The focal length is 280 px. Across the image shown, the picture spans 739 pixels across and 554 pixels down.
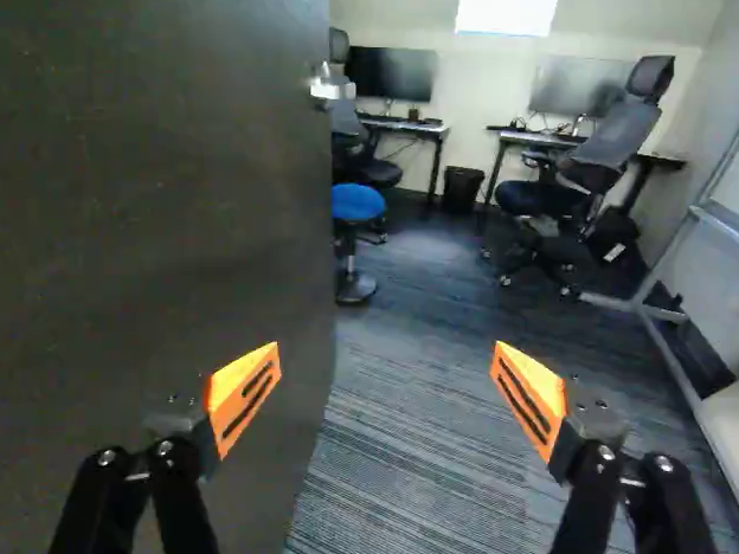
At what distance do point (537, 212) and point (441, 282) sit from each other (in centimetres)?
66.7

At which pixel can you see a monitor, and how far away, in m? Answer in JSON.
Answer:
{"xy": [394, 73], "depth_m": 2.444}

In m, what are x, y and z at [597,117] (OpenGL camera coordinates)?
(1.749, 1.224, -2.101)

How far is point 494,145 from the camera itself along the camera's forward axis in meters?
2.576

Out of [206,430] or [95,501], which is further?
[206,430]

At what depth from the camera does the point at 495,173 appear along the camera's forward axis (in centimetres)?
259.8

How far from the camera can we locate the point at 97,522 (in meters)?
0.080

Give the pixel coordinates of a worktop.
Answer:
(404, 124)

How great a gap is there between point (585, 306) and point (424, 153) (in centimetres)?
202.6

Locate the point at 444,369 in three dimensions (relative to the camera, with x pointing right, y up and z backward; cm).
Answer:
(32.9, -40.6, -120.7)

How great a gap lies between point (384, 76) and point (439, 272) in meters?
1.844

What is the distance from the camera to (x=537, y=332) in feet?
4.650

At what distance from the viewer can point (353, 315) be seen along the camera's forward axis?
4.835ft

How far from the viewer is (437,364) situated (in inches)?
48.52

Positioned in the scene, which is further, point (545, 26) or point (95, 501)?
point (545, 26)

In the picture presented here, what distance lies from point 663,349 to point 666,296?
0.689m

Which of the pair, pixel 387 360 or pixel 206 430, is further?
pixel 387 360

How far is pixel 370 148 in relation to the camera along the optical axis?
2.221 m

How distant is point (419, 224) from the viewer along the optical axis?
2.524m
